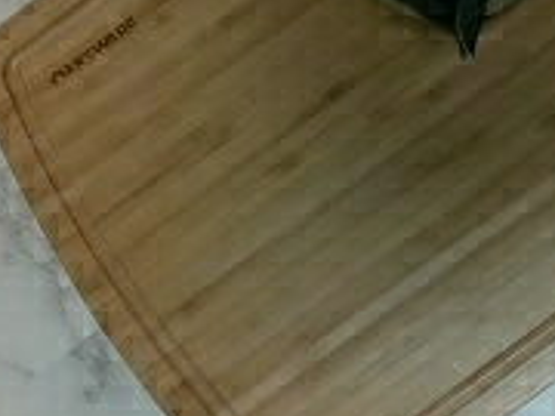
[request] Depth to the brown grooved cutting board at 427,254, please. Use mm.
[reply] The camera's distance to the brown grooved cutting board at 427,254 comes out to 425 mm.
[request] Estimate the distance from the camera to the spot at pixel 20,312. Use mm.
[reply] The camera sees the spot at pixel 20,312 at a depth of 491 mm.
